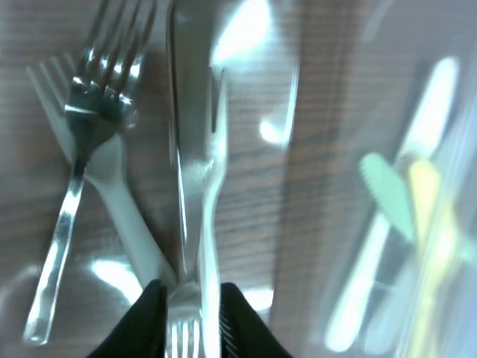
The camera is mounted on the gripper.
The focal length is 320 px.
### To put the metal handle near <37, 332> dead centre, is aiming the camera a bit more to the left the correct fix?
Yes.

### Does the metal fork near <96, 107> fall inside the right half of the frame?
No.

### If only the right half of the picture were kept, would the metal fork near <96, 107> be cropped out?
Yes.

